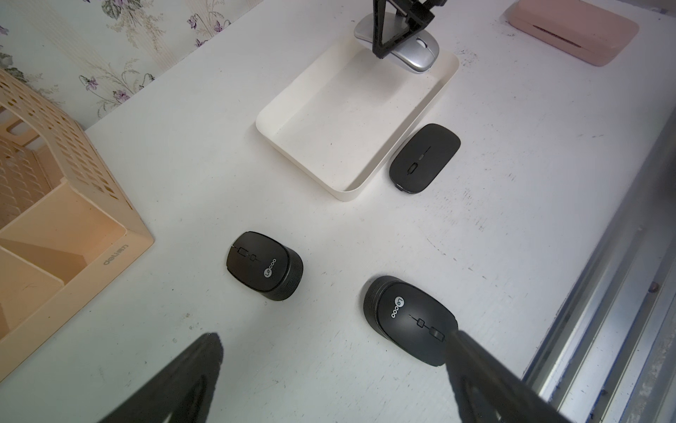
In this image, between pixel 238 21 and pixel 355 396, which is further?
pixel 238 21

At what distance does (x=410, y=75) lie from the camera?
15.44 inches

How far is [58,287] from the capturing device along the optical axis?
0.27 metres

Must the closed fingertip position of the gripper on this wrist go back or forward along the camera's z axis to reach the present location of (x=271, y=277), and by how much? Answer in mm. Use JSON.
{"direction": "forward", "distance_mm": 171}

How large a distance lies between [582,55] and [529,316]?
384 mm

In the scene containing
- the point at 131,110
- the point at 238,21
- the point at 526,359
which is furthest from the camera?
the point at 238,21

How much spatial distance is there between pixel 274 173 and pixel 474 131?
29.7cm

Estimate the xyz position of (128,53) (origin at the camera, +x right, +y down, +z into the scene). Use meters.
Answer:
(-0.383, -0.270, 0.439)

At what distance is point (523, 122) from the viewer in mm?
338

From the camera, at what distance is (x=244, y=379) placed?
0.26 meters

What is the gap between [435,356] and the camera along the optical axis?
0.23 m

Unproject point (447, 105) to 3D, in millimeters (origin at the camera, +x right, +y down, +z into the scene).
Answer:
(174, -149, 363)

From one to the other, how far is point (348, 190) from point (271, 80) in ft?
0.83

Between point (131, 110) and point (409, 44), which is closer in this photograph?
point (409, 44)

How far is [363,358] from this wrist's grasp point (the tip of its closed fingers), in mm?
190

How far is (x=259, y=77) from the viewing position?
1.418 feet

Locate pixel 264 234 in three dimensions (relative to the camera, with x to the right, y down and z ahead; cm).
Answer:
(-8.7, 3.0, 29.5)

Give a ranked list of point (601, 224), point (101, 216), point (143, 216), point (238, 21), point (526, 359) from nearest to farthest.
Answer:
point (526, 359)
point (601, 224)
point (101, 216)
point (143, 216)
point (238, 21)

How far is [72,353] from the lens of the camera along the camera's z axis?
0.939ft

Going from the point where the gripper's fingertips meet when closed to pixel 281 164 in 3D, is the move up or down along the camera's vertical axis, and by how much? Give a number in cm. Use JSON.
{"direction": "up", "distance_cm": 11.3}

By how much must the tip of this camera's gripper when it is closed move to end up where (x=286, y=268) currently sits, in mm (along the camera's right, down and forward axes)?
(-54, 12, 172)

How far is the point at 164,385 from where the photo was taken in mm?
67

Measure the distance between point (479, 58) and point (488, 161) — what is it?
18.8cm

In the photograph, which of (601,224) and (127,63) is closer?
(601,224)

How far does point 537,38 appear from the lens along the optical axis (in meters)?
0.39

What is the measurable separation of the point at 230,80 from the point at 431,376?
0.52 metres

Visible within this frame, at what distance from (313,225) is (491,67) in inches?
14.64
